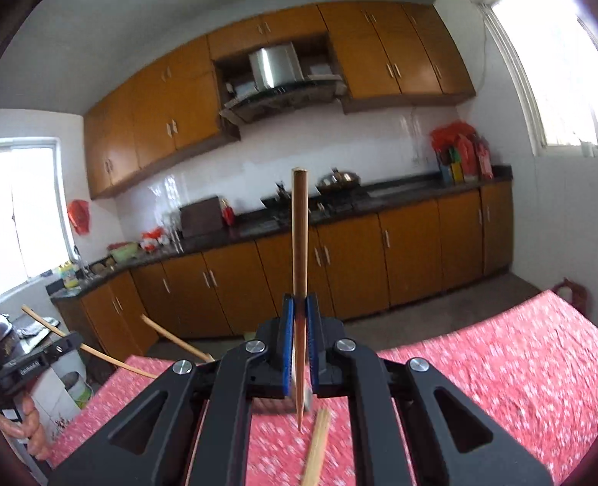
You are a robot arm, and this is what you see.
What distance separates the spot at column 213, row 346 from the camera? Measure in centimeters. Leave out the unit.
158.4
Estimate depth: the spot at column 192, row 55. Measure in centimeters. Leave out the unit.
128.4
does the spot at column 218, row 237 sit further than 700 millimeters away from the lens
yes
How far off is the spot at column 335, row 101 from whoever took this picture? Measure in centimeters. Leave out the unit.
166.9
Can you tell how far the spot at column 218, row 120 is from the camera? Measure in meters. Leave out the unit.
1.425
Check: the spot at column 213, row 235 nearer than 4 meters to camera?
yes
